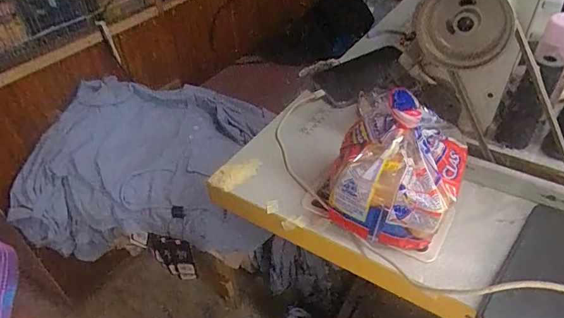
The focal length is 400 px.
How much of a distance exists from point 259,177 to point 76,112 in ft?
1.628

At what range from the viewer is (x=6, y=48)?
73.0cm

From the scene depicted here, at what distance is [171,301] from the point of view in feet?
3.655

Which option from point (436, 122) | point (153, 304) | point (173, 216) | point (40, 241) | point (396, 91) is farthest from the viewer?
point (153, 304)

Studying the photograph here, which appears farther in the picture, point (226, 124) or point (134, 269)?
point (134, 269)

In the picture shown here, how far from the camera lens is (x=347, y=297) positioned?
3.563ft

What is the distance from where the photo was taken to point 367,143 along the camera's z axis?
403 mm

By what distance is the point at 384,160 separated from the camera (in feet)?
1.199

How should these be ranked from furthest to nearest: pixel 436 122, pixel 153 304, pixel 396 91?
pixel 153 304 > pixel 436 122 > pixel 396 91

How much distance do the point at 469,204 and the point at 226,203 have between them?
0.331 m

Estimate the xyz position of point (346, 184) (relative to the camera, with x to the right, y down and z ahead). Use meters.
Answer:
(0.061, 0.024, 0.385)

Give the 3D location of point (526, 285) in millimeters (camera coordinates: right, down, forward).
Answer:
(153, 79, 252)

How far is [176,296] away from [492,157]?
91.6 centimetres

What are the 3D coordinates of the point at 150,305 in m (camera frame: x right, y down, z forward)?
(-0.360, 0.401, 1.110)

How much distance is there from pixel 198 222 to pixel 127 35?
40.0 centimetres

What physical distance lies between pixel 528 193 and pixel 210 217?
0.513 m

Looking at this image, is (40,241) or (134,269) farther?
(134,269)

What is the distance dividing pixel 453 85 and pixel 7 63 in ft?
2.494

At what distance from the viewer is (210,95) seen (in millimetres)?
846

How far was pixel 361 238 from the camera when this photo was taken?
1.318ft

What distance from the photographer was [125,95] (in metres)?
0.830

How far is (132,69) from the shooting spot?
0.974 meters

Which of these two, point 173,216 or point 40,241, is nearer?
point 173,216
